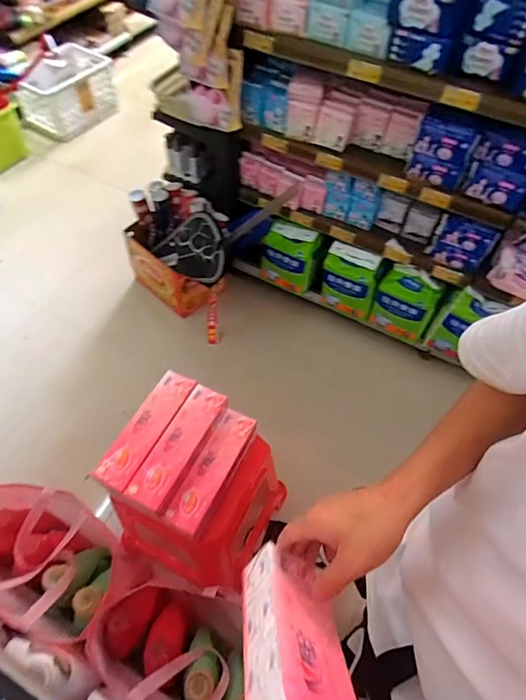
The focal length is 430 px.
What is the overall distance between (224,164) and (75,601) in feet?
4.462

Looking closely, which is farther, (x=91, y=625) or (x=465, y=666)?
(x=91, y=625)

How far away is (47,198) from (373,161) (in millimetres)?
1479

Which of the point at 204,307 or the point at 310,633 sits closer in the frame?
the point at 310,633

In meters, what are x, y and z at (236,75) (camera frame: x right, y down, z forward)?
(-0.072, -0.757, 1.194)

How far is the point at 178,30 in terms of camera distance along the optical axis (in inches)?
41.12

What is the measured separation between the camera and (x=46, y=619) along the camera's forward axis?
1.020 meters

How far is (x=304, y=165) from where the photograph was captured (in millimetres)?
1458

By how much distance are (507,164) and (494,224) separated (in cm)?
15.8

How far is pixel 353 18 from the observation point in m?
1.016

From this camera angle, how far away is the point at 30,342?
1.770 metres

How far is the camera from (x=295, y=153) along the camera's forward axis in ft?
4.440

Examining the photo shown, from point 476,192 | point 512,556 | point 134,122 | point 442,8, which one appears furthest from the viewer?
point 134,122

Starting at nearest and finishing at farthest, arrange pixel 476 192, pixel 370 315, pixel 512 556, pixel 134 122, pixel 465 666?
pixel 512 556 < pixel 465 666 < pixel 476 192 < pixel 370 315 < pixel 134 122

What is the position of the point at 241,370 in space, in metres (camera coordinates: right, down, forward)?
(-0.090, 0.088, 1.810)

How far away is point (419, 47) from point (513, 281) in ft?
2.289

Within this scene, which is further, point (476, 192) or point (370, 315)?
point (370, 315)

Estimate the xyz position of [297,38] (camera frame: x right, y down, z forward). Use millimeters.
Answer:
(88, -786, 1093)

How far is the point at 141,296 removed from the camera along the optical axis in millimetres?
1793

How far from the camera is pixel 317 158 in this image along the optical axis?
1.319 meters

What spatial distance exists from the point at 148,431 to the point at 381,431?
1271mm

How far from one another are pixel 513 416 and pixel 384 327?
124.6 centimetres

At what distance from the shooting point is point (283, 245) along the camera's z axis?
1.551m
